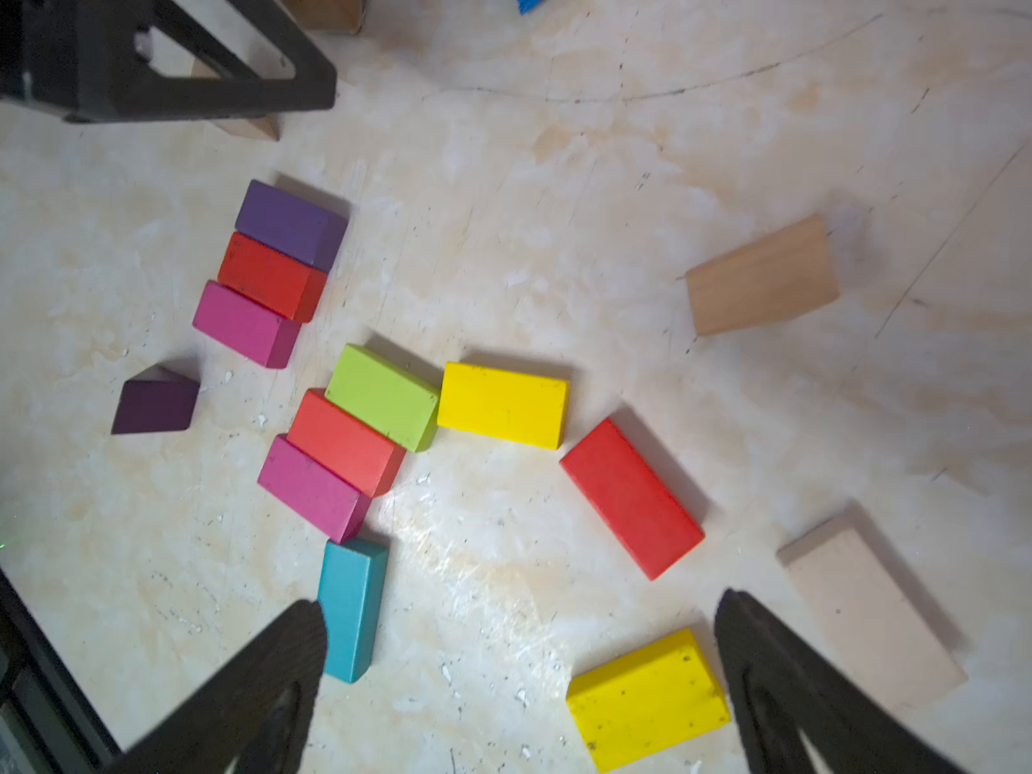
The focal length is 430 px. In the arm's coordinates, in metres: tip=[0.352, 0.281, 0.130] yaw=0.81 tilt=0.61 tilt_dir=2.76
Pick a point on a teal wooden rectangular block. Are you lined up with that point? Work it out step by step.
Teal wooden rectangular block: at (351, 607)
Going straight down, the gripper lands at: (582, 512)
Offset right in the image ≈ -0.116 m
Offset up in the image ≈ -0.048 m
Image right, in the arm's axes = (cos(yaw), sin(yaw)) = (cos(0.81), sin(0.81)) = (0.689, 0.724)
Image up, in the arm's axes = (-sin(yaw), cos(yaw)) = (-0.724, 0.689)
Move = offset right * image right + offset up * image up = -0.116 * (0.689, 0.724) + (-0.048) * (-0.724, 0.689) = (-0.045, -0.117) m
Goal = tip + move = (0.352, 0.281) + (-0.045, -0.117) = (0.307, 0.164) m
Distance to move = sqrt((-0.045)^2 + (-0.117)^2) = 0.125 m
Lined up (within 0.02 m)? 0.125 >= 0.02, so no
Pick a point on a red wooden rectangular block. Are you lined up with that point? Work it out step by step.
Red wooden rectangular block: at (633, 500)
Going straight down, the gripper lands at: (582, 512)
Offset right in the image ≈ 0.024 m
Offset up in the image ≈ 0.009 m
Image right, in the arm's axes = (cos(yaw), sin(yaw)) = (cos(0.81), sin(0.81)) = (0.689, 0.724)
Image up, in the arm's axes = (-sin(yaw), cos(yaw)) = (-0.724, 0.689)
Move = offset right * image right + offset up * image up = 0.024 * (0.689, 0.724) + 0.009 * (-0.724, 0.689) = (0.010, 0.024) m
Goal = tip + move = (0.352, 0.281) + (0.010, 0.024) = (0.362, 0.305) m
Distance to move = sqrt(0.010^2 + 0.024^2) = 0.026 m
Lined up (within 0.02 m)? 0.026 >= 0.02, so no
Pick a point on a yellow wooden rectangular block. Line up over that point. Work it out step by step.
Yellow wooden rectangular block: at (649, 697)
Going straight down, the gripper lands at: (582, 512)
Offset right in the image ≈ 0.029 m
Offset up in the image ≈ -0.066 m
Image right, in the arm's axes = (cos(yaw), sin(yaw)) = (cos(0.81), sin(0.81)) = (0.689, 0.724)
Image up, in the arm's axes = (-sin(yaw), cos(yaw)) = (-0.724, 0.689)
Move = offset right * image right + offset up * image up = 0.029 * (0.689, 0.724) + (-0.066) * (-0.724, 0.689) = (0.068, -0.024) m
Goal = tip + move = (0.352, 0.281) + (0.068, -0.024) = (0.420, 0.257) m
Distance to move = sqrt(0.068^2 + (-0.024)^2) = 0.072 m
Already lined up (within 0.02 m)? 0.072 >= 0.02, so no
